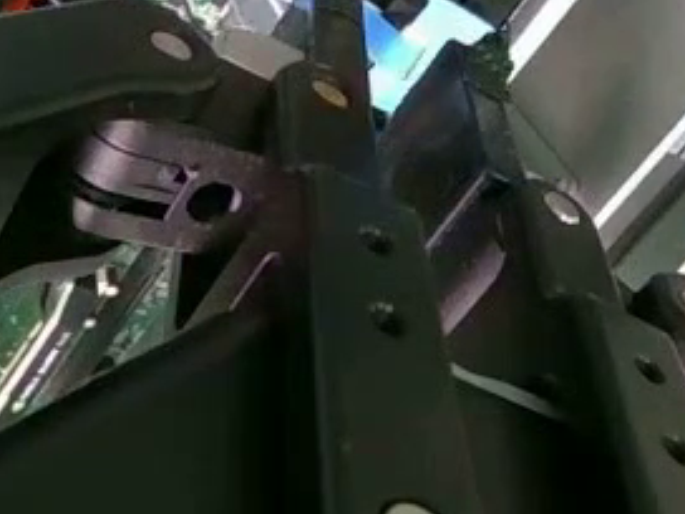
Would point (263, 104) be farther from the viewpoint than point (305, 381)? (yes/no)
yes
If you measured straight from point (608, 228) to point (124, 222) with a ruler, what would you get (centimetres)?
14.8 cm
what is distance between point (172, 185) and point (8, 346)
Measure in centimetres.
22.8 cm
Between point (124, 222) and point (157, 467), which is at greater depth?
point (124, 222)
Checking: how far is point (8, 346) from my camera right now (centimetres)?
31.4 cm
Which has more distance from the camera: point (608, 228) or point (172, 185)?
point (608, 228)
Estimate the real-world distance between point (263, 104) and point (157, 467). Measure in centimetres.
5.5 cm
